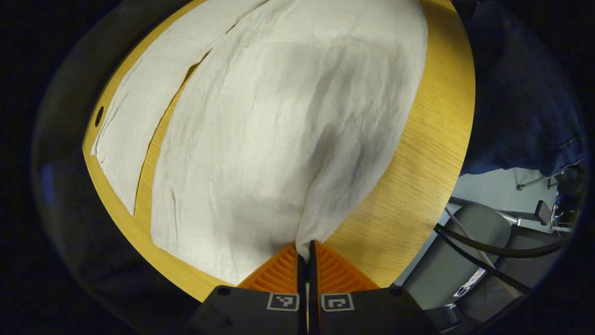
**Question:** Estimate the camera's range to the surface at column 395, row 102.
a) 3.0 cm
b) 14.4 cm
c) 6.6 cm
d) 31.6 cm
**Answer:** b

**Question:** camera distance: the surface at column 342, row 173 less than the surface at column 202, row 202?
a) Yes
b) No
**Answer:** a

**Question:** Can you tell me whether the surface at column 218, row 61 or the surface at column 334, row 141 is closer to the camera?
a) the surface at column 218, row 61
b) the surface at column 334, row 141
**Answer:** b

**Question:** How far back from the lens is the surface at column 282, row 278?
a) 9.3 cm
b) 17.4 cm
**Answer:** a

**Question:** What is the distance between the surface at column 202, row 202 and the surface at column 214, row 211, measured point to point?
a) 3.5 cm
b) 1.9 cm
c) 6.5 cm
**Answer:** b

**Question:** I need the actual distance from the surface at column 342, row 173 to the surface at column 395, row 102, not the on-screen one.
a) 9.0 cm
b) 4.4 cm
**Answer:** a

